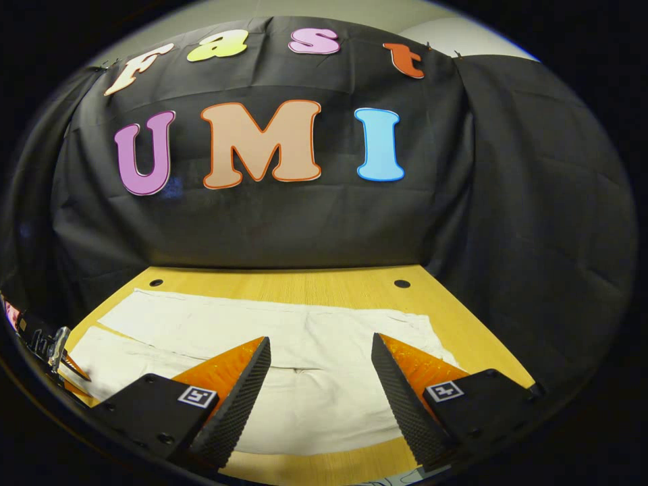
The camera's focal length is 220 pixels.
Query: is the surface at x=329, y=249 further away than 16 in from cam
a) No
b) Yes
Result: b
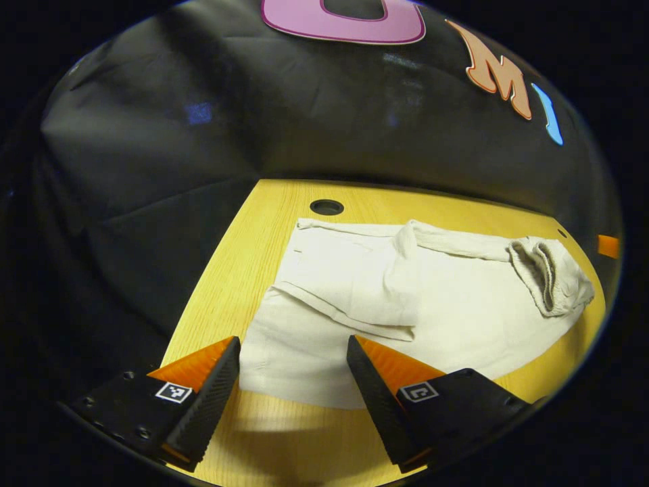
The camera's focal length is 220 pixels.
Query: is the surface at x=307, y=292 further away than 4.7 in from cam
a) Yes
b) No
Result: a
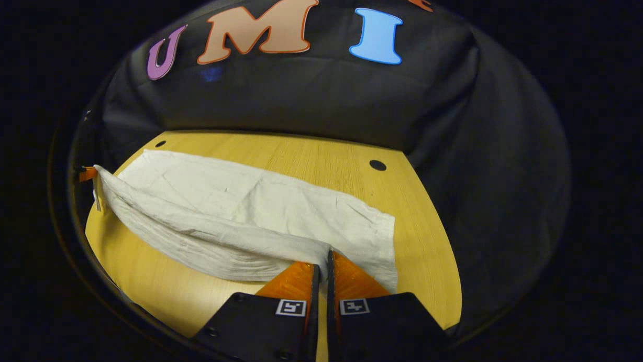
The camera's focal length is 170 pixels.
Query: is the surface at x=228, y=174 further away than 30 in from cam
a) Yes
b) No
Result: b
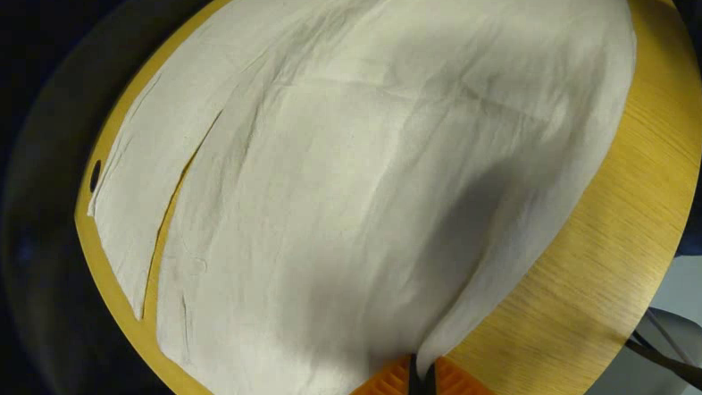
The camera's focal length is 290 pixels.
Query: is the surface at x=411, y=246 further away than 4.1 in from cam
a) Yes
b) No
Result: a
